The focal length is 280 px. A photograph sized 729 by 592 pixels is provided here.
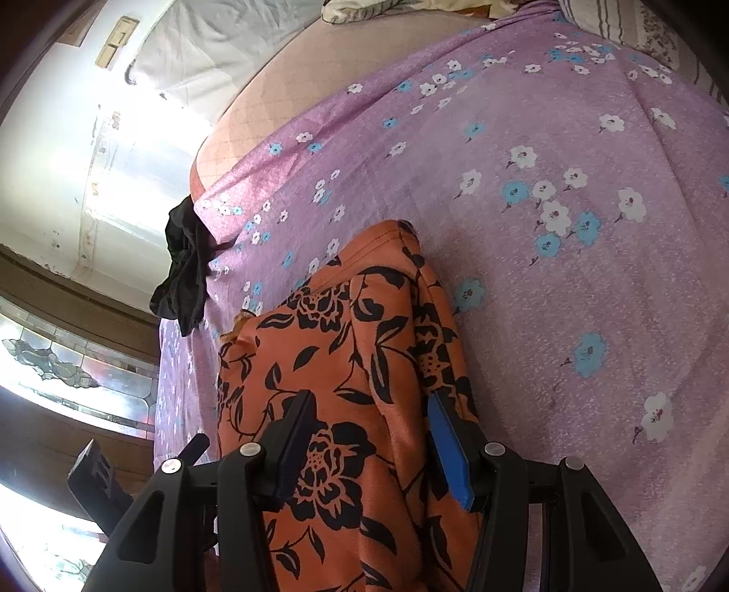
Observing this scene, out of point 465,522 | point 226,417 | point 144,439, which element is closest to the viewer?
point 465,522

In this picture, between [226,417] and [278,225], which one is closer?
[226,417]

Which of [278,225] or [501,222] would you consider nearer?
[501,222]

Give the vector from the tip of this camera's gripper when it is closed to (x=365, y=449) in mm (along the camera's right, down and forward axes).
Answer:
(-3, 26, -3)

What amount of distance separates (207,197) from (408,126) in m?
0.424

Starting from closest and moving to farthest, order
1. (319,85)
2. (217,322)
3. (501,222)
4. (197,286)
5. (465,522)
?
(465,522) < (501,222) < (319,85) < (217,322) < (197,286)

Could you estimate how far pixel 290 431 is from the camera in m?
0.088

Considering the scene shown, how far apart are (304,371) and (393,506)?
4.14 inches

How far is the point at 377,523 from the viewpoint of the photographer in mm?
99

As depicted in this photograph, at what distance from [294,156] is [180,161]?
1.726 feet

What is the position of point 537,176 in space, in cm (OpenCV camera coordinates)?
(11.8, -10.1, 15.1)

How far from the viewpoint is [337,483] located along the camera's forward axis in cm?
12.4

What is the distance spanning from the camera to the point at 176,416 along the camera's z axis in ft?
1.580

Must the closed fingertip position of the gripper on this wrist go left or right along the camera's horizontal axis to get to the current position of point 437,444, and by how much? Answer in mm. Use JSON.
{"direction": "right", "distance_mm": 25}

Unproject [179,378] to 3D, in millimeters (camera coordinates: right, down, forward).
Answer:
(-434, 134, 523)

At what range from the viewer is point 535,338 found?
129mm

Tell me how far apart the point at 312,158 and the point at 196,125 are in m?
0.460

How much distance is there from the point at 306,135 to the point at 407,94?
6.79 inches

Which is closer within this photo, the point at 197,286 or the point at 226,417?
the point at 226,417

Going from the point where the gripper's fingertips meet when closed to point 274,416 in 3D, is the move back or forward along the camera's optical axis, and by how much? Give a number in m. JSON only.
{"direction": "forward", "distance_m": 0.045}

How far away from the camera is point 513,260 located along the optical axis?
0.151 meters

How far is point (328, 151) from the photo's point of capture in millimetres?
357

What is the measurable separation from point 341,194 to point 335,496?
300mm

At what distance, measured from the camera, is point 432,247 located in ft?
0.642

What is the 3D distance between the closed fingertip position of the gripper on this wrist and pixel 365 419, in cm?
1.5

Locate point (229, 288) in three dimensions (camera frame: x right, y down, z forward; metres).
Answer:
(-0.243, -0.056, 0.440)

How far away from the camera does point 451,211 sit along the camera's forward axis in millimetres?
195
